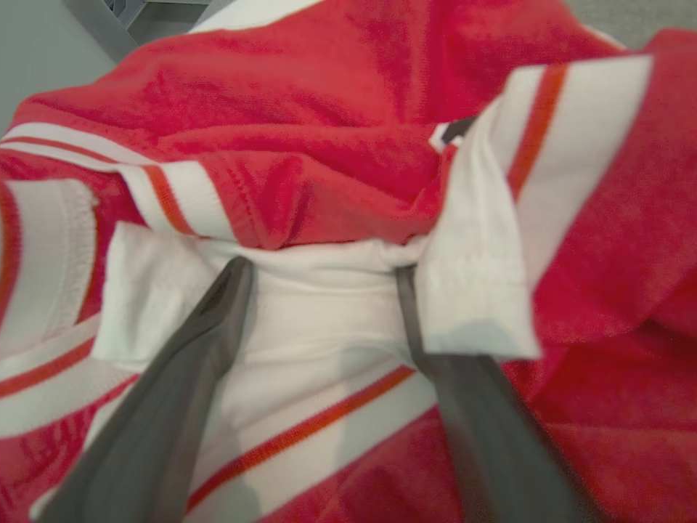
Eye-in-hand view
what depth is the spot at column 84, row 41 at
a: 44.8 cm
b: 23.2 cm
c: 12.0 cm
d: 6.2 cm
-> a
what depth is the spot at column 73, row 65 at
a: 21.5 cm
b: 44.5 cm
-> b
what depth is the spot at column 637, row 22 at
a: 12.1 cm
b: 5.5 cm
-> a
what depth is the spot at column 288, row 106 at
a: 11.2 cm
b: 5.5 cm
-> a
